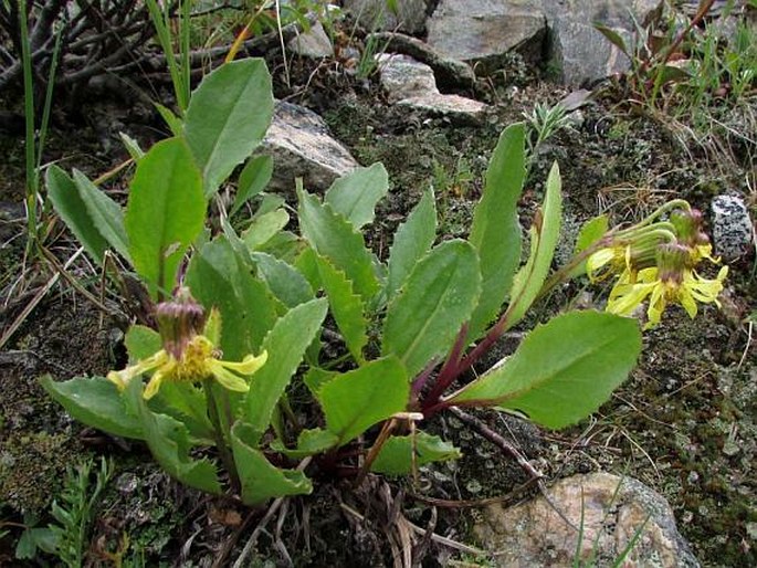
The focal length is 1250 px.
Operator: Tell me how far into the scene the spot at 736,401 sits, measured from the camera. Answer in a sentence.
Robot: The depth is 23.0 inches.
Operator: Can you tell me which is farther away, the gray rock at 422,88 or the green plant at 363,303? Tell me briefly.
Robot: The gray rock, I'd say.
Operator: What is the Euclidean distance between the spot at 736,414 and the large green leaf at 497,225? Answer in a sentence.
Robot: It comes to 6.3 inches.
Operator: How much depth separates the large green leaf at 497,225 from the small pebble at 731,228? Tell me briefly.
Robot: About 6.6 inches.
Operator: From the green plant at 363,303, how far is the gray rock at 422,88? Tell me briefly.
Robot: Approximately 11.9 inches.
